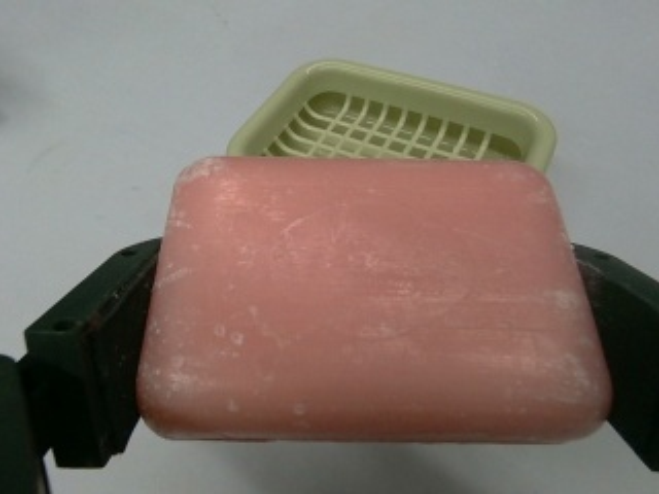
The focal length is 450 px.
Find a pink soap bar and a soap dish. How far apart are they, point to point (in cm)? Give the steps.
Pink soap bar: pixel (371, 313), depth: about 7.0 cm
Soap dish: pixel (347, 110), depth: about 21.8 cm
Gap in the image plane: about 7.7 cm
Depth gap = 21.8 - 7.0 = 14.8 cm
Distance = sqrt(gap in the image plane^2 + depth gap^2) = sqrt(7.7^2 + 14.8^2) = 16.7 cm
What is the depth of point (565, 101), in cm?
22.9
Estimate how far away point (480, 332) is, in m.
0.068
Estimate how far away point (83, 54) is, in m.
0.308
